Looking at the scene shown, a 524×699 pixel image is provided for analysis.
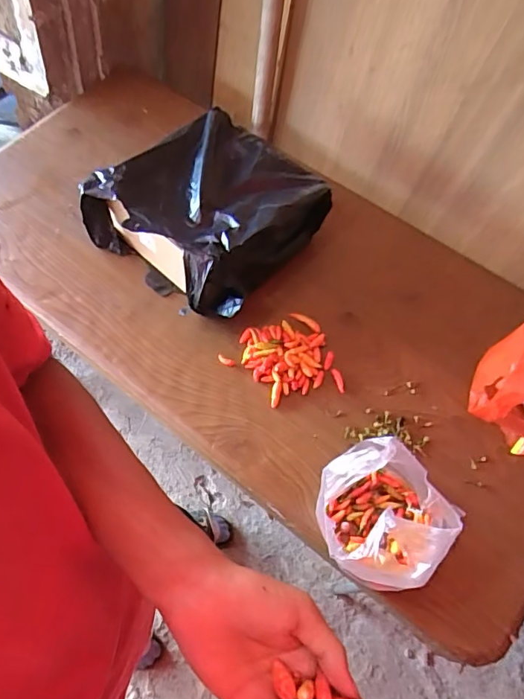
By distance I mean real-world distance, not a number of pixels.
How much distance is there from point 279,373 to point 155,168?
41.1 cm

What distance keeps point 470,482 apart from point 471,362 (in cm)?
19.8

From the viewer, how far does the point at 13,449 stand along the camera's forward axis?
0.801 feet

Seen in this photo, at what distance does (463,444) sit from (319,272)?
37.1 cm

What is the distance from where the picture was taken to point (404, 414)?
0.805 m

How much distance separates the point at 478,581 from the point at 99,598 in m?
0.558

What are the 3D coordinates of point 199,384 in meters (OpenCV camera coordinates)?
(-0.108, 0.062, 0.782)

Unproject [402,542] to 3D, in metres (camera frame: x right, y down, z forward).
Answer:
(0.158, 0.230, 0.579)

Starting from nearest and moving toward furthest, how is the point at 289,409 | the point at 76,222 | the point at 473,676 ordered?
1. the point at 289,409
2. the point at 76,222
3. the point at 473,676

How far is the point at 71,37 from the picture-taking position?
1.038 meters

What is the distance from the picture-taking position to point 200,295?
736mm

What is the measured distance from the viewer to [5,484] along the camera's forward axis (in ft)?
0.765

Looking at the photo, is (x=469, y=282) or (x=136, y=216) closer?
(x=136, y=216)

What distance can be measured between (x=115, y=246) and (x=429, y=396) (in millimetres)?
598

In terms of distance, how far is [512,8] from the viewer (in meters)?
0.848

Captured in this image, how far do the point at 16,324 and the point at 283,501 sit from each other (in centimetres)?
49.8

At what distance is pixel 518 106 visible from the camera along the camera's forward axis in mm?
915

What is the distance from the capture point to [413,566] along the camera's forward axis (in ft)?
1.855

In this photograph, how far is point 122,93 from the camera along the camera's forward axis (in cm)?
111.4

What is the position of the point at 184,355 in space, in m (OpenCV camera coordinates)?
(-0.137, 0.016, 0.805)

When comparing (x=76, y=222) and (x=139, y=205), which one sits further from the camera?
(x=76, y=222)

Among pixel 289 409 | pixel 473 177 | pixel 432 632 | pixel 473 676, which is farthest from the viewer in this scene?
pixel 473 676

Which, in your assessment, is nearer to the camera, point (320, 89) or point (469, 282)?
point (469, 282)
